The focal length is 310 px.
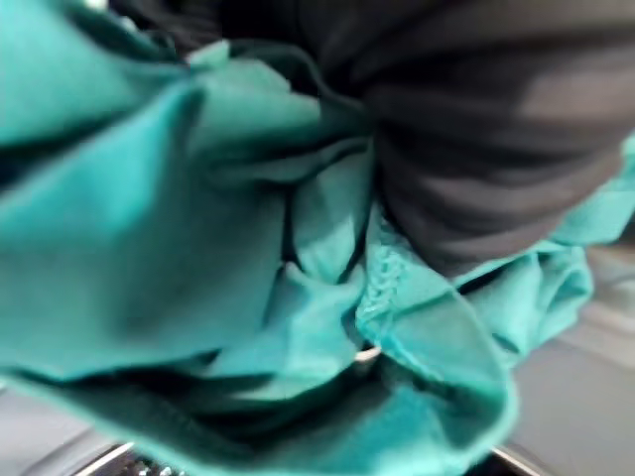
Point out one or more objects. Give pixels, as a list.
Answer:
- teal cloth [248,258]

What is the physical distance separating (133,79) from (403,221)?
0.067 m

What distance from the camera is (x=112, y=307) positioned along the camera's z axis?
0.066 m

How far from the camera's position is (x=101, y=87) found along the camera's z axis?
0.066 m

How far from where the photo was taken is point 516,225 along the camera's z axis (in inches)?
2.67

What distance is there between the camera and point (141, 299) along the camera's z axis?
6.9 cm

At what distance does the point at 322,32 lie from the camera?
0.066 meters

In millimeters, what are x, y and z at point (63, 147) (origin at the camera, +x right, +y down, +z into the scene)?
(-55, -23, 65)

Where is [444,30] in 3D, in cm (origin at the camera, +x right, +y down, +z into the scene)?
(1.9, -3.5, 4.8)

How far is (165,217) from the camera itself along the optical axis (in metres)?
0.069

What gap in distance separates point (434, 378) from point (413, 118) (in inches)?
2.22

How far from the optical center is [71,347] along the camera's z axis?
62 millimetres

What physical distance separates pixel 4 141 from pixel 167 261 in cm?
3.7

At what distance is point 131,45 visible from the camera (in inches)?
2.88

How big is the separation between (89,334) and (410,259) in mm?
70
